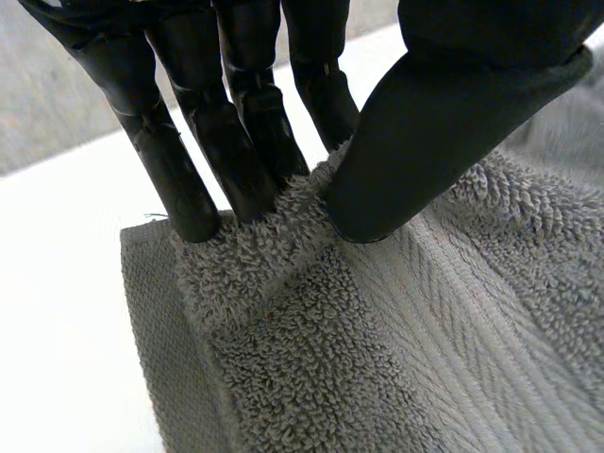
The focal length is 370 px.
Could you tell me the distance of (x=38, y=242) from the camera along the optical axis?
34.8cm

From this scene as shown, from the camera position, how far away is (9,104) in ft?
1.637

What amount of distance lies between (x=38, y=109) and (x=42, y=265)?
12.76 inches

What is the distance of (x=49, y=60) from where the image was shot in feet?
1.640

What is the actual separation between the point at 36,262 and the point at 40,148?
1.005ft

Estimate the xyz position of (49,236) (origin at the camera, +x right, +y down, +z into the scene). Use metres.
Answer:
(-0.242, 0.006, 0.351)

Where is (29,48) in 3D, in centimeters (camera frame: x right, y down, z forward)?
(-36.0, -23.9, 48.4)

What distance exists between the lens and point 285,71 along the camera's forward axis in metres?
0.628

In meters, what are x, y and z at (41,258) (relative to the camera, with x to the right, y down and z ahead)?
(-0.229, 0.025, 0.322)

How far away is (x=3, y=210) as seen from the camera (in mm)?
428

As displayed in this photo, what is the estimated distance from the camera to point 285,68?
64.5 centimetres

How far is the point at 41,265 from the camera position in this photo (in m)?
0.313

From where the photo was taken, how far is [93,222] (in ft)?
1.153

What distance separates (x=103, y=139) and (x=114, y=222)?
0.941 ft

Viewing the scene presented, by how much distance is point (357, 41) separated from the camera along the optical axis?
0.697m
